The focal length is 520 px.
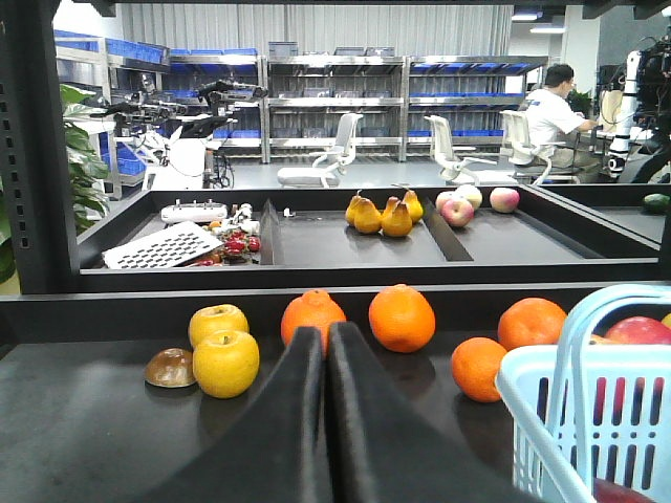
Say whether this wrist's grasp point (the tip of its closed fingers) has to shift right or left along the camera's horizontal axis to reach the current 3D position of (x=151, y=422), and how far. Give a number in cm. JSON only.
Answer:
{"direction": "left", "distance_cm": 19.3}

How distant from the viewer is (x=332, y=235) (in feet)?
4.357

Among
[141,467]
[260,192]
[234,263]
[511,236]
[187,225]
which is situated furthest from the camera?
[260,192]

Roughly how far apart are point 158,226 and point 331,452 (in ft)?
4.429

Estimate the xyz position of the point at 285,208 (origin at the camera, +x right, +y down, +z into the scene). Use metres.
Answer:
(-0.114, -0.064, 1.548)

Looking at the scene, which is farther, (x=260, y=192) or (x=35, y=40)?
(x=260, y=192)

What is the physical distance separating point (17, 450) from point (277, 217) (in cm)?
97.8

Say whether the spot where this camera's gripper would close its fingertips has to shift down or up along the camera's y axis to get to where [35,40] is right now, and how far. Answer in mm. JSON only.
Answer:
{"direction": "up", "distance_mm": 292}

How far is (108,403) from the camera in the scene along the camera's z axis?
2.037ft

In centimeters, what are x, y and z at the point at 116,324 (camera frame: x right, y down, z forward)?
(-30.6, 14.0, 77.4)

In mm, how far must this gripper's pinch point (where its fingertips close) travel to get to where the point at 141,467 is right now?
482

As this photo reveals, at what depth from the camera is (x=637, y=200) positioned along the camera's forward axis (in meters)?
1.611

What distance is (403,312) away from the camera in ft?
2.330

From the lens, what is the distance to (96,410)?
60.9cm

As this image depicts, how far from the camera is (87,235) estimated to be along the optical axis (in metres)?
1.090

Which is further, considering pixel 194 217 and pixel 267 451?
pixel 194 217

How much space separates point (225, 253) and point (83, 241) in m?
0.283

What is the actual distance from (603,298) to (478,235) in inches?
41.00

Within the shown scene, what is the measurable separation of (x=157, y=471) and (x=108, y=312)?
12.50 inches

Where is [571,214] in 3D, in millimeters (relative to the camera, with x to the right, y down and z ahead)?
(611, -38, 1293)

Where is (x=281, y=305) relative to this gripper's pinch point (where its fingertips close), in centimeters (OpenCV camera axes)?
(-6.5, 8.5, 66.7)

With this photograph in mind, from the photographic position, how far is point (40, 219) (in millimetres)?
771

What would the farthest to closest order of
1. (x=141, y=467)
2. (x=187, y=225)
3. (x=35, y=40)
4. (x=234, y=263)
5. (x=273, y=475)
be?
(x=187, y=225) > (x=234, y=263) > (x=35, y=40) > (x=141, y=467) > (x=273, y=475)

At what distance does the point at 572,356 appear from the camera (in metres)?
0.314

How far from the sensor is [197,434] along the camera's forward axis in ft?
1.867

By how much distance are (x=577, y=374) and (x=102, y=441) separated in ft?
1.559

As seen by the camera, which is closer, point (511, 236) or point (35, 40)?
point (35, 40)
